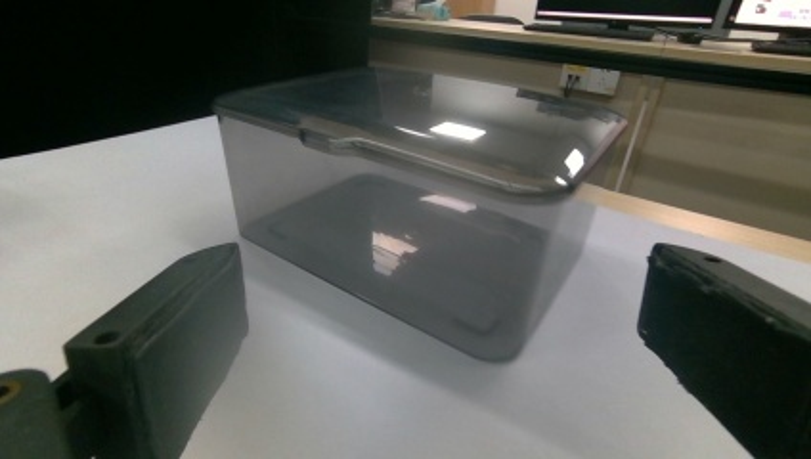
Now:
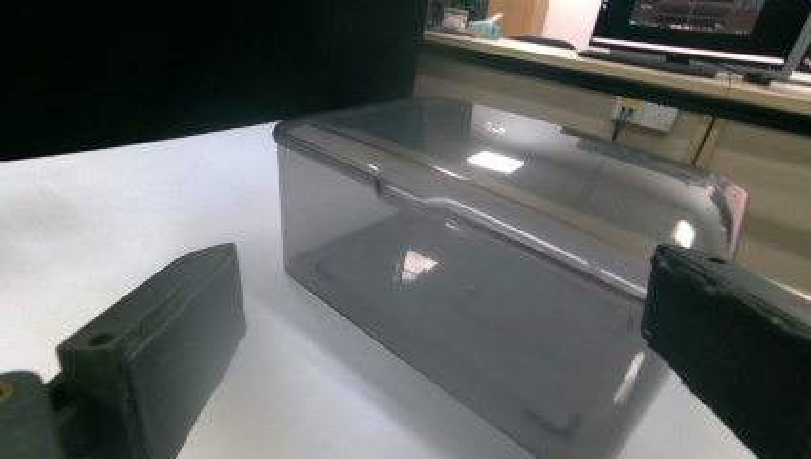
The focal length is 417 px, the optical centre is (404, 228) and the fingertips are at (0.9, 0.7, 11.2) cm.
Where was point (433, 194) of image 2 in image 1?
[348, 135]
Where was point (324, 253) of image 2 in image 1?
[277, 217]
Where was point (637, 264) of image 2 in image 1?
[527, 175]
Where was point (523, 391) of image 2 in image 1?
[450, 302]
